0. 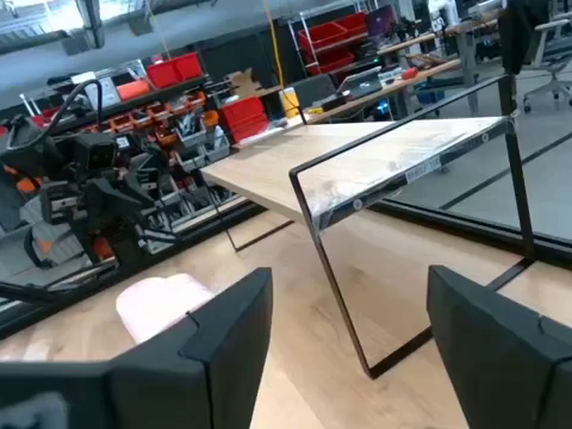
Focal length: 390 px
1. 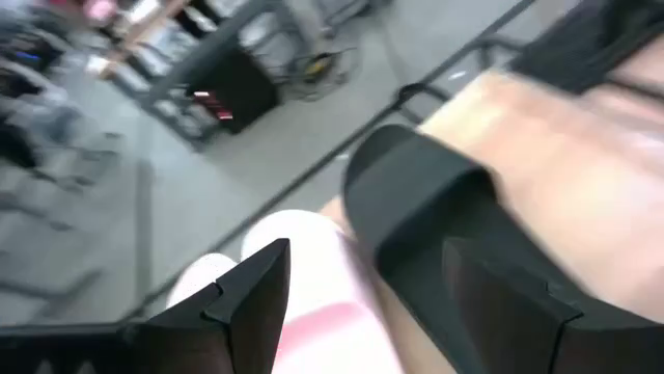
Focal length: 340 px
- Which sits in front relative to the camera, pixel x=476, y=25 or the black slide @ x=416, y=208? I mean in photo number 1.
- The black slide @ x=416, y=208
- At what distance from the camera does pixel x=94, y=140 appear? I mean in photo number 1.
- 384 cm
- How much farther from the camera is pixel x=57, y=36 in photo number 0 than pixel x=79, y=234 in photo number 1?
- 179 cm
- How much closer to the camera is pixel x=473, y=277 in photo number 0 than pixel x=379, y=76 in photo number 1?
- 167 cm
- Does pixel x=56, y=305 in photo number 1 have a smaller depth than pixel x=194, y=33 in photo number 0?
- Yes
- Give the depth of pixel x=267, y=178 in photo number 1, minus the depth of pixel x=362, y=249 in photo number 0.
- 153 cm
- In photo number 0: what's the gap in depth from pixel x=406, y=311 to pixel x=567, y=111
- 282 cm
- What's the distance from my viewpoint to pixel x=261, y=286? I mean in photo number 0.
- 9 cm
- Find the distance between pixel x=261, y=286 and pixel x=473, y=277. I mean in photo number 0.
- 36 cm
